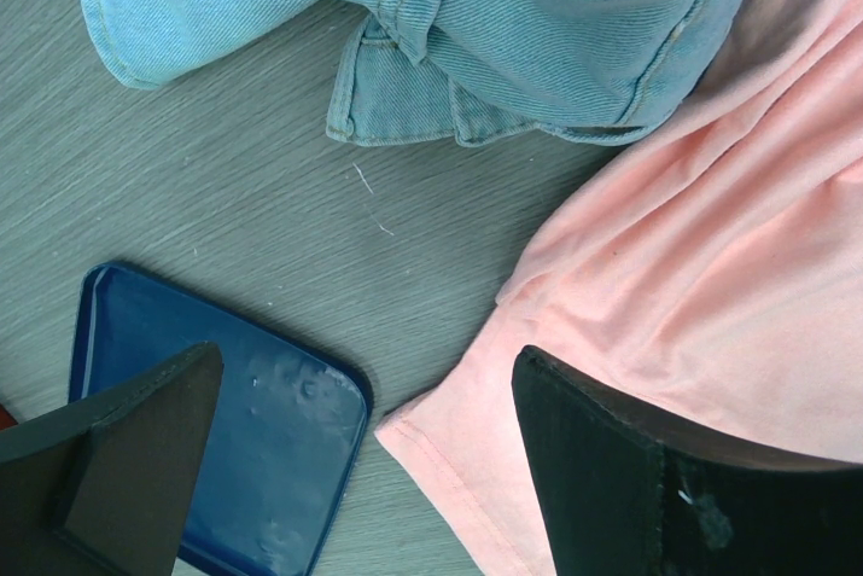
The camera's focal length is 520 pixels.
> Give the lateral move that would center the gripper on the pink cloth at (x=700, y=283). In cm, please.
13.5 centimeters to the right
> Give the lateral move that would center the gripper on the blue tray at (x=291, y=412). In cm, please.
4.3 centimeters to the left
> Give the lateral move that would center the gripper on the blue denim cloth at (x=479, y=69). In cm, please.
3.9 centimeters to the right
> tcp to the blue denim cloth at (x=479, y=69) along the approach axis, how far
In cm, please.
About 8.6 centimeters
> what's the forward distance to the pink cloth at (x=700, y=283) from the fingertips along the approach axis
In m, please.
About 0.053 meters
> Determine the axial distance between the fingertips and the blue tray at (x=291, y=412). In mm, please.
About 55 millimeters
